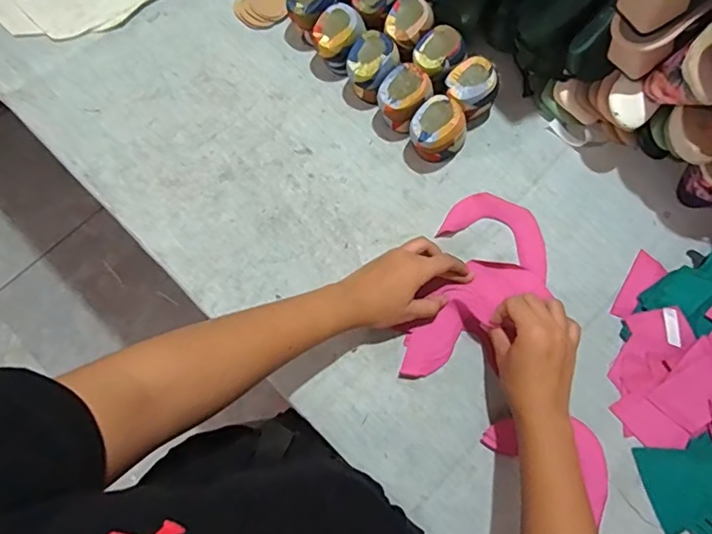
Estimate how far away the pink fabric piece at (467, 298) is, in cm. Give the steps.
Endpoints: (482, 192), (425, 377)
Real size ≈ 20.4 cm
Size in pixels = √((482 - 425)² + (377 - 192)²) = 194 px
Focal length ≈ 530 px
Distance from the camera = focal length × real size / size in pixels = 530 × 20.4 / 194 = 55.7 cm
